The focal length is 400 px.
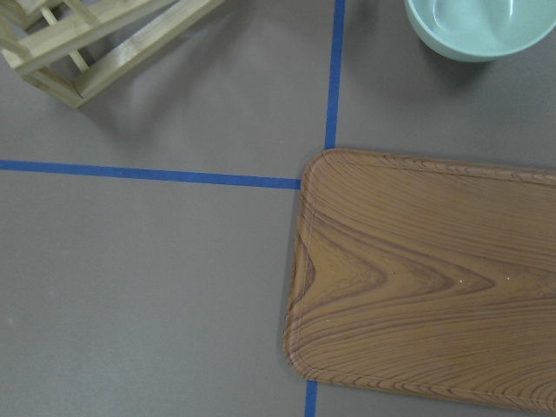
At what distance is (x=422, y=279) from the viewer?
366 millimetres

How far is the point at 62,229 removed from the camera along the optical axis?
400 mm

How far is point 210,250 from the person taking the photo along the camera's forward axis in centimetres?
38.9

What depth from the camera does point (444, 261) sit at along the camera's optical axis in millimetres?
365

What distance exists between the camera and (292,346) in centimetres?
37.2

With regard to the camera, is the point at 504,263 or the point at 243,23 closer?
the point at 504,263

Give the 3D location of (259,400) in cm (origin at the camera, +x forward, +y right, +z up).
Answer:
(37.8, -1.8, -17.8)

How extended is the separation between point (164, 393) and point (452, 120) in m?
0.374

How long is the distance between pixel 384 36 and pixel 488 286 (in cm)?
25.2

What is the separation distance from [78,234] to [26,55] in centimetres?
16.8

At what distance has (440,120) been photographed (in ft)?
1.244

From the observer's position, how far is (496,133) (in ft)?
1.229

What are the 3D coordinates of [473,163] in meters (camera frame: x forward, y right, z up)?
(0.370, 0.178, 0.043)

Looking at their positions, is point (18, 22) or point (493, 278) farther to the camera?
point (18, 22)

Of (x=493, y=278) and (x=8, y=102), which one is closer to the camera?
(x=493, y=278)

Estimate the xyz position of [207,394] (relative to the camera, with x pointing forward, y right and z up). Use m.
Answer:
(0.382, -0.067, -0.174)

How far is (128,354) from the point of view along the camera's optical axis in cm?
38.9

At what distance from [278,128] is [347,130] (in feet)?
0.215

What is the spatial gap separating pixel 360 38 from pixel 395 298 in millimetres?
247

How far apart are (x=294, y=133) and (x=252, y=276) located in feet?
0.469

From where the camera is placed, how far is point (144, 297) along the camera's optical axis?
1.281 feet
